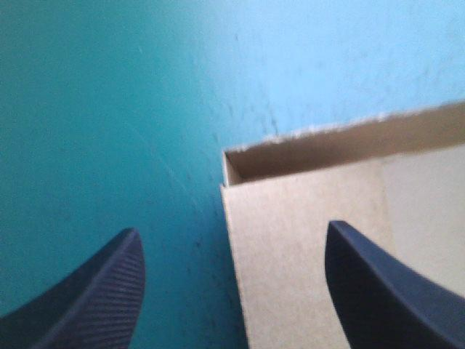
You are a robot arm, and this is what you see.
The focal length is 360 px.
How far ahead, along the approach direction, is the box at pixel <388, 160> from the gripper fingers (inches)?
6in
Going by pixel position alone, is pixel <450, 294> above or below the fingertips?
below
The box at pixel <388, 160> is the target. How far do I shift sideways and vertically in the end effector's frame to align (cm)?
12cm to the right, 3cm down
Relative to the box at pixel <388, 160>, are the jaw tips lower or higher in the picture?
lower
